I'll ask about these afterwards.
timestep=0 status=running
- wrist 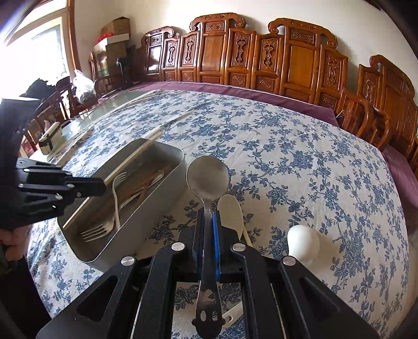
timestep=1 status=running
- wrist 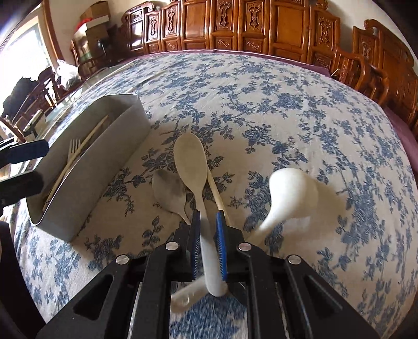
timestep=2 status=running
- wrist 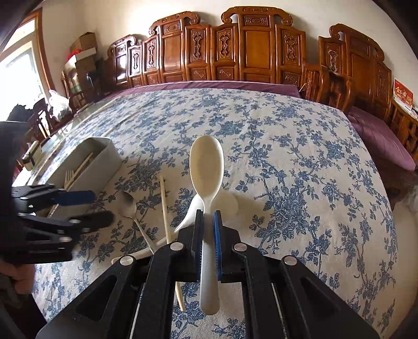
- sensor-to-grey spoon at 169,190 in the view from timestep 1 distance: 5.9 inches
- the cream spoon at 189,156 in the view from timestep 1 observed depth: 6.3 inches
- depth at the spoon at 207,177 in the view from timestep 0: 6.2 inches
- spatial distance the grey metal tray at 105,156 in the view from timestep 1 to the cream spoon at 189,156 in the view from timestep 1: 3.7 inches
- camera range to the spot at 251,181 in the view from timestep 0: 10.2 inches
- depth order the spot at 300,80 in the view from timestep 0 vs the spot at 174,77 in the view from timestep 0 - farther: The spot at 174,77 in the view from timestep 0
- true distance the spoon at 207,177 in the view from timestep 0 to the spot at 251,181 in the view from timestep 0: 4.8 inches
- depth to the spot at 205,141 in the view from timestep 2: 6.0 inches
